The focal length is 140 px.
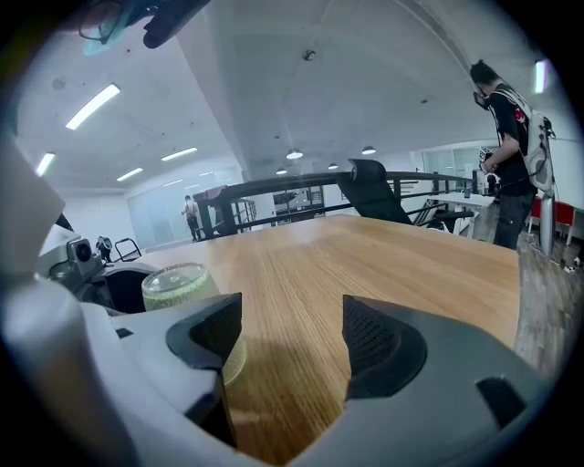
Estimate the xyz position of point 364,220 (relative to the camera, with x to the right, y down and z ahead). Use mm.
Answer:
(318, -41, 576)

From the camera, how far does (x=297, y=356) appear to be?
10.4 centimetres

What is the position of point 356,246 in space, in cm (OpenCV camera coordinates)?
(15.8, 4.4, 32.7)

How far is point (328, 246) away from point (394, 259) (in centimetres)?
16.5

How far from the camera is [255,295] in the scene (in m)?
0.20

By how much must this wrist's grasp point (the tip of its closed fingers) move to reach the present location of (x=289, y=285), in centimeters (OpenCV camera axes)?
(0.0, 4.2, 11.3)

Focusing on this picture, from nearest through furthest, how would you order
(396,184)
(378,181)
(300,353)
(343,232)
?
1. (300,353)
2. (343,232)
3. (378,181)
4. (396,184)

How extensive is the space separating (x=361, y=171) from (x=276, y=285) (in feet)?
2.53

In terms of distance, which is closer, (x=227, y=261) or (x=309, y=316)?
(x=309, y=316)

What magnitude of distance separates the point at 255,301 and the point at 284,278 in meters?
0.07

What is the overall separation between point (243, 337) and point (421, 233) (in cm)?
49.7

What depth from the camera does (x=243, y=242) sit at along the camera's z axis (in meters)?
0.53

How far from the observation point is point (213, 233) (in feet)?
2.57

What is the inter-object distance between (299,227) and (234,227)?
1.388ft

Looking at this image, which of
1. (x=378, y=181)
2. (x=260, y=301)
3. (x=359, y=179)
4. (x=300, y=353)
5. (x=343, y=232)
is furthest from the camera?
(x=378, y=181)

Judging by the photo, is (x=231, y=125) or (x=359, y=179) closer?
(x=359, y=179)

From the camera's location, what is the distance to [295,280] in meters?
0.23

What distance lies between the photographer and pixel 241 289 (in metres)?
0.22

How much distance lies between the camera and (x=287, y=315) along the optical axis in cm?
15.9

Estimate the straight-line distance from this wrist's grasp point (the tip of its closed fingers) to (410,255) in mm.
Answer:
280

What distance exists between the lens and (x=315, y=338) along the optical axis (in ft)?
0.40

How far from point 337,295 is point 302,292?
5.2 centimetres

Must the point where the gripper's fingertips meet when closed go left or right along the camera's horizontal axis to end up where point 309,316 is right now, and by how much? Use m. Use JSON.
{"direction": "right", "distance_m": 0.027}

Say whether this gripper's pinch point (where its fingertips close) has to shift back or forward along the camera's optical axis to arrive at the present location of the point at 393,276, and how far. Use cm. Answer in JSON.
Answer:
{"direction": "forward", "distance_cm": 8.2}

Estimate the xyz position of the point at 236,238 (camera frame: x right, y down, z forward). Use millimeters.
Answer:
(-259, 42, 599)

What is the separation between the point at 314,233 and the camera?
19.44 inches

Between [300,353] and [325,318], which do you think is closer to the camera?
[300,353]
